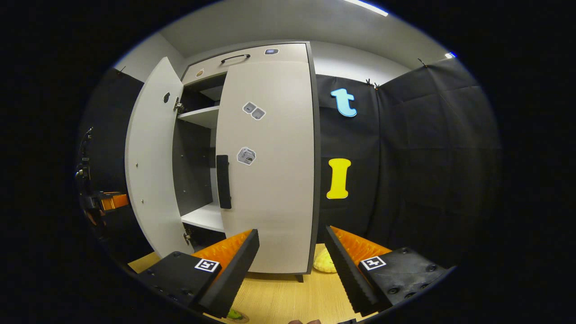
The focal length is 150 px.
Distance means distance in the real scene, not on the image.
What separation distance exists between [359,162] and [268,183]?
0.86m

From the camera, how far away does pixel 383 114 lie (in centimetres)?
92.5

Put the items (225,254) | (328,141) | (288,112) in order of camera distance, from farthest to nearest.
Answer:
(328,141) → (288,112) → (225,254)

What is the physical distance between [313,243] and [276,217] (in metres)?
0.15

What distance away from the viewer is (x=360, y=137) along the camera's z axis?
3.219 ft

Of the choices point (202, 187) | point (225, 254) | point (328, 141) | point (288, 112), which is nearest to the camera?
point (225, 254)

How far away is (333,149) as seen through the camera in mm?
976

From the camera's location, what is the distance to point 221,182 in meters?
0.33

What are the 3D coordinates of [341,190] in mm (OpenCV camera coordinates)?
(383, 204, 991)

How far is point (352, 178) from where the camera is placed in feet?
3.25

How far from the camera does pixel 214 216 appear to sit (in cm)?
50.8

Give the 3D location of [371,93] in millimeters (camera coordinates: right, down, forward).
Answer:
(731, -718, 969)

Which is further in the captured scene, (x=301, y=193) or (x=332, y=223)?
(x=332, y=223)

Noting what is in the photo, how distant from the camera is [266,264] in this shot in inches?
14.93

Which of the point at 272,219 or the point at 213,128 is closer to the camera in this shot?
the point at 272,219

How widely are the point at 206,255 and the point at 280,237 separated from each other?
335 mm

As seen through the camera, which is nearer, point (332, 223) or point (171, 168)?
point (171, 168)

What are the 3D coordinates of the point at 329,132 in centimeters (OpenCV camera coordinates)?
(28.8, -26.6, 97.0)

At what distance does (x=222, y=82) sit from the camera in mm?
444

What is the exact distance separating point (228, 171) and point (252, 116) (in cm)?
17.5

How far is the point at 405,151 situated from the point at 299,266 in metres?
0.96

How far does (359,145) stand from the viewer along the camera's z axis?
98.3 cm
